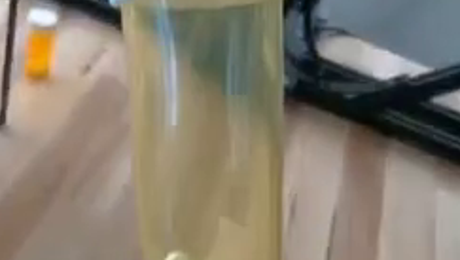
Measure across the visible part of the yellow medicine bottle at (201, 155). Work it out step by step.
Actual size: about 2.4 cm
Endpoints: (133, 160), (282, 151)
Size in the image = sqrt((282 - 133)^2 + (160 - 151)^2) = 149 px
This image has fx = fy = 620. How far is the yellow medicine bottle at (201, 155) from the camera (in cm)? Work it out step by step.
Distance from the camera = focal length * actual size / size in the image = 620 * 2.4 / 149 = 10.0 cm
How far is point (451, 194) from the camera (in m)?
0.605
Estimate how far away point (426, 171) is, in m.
0.624
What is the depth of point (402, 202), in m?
0.581
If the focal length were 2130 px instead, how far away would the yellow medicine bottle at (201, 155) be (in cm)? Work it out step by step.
Distance from the camera = focal length * actual size / size in the image = 2130 * 2.4 / 149 = 34.3 cm
